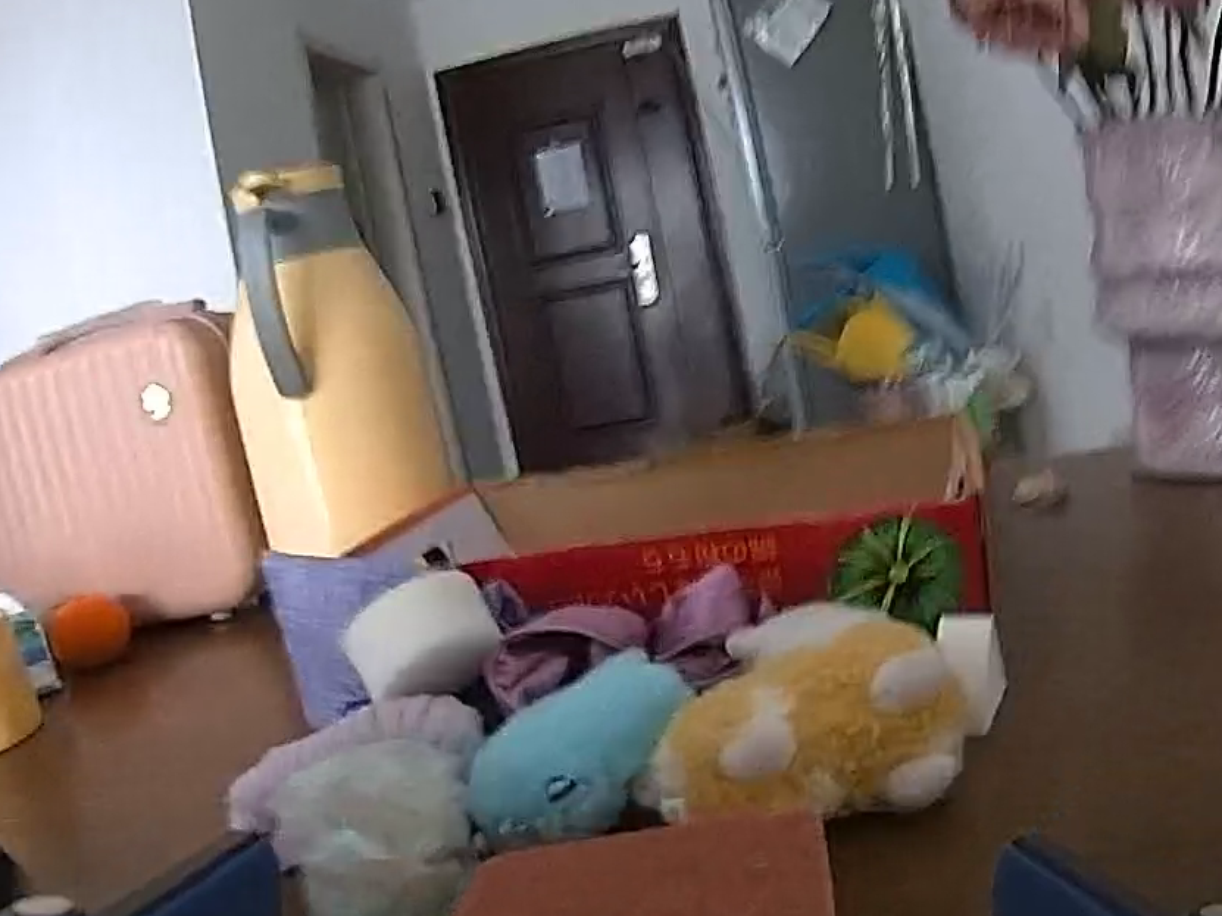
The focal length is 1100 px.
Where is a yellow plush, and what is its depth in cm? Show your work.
Location: (816, 724)
Edge pixels: (676, 715), (968, 709)
Span in pixels = sqrt((968 - 676)^2 + (715 - 709)^2) = 292 px
Actual span ≈ 9.1 cm
Distance from the camera = focal length * actual span / span in pixels = 1100 * 9.1 / 292 = 34.3 cm
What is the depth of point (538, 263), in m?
4.984
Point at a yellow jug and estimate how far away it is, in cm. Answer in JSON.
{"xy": [331, 378], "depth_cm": 69.1}
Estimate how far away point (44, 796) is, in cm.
51.0
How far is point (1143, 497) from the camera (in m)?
0.635
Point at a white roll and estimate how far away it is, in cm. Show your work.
Location: (419, 635)
Edge pixels: (357, 675), (492, 608)
Span in pixels = sqrt((492 - 357)^2 + (675 - 608)^2) = 151 px
Actual span ≈ 6.0 cm
Distance from the camera = focal length * actual span / span in pixels = 1100 * 6.0 / 151 = 43.7 cm
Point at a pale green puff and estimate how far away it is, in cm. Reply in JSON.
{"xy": [375, 849], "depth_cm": 30.8}
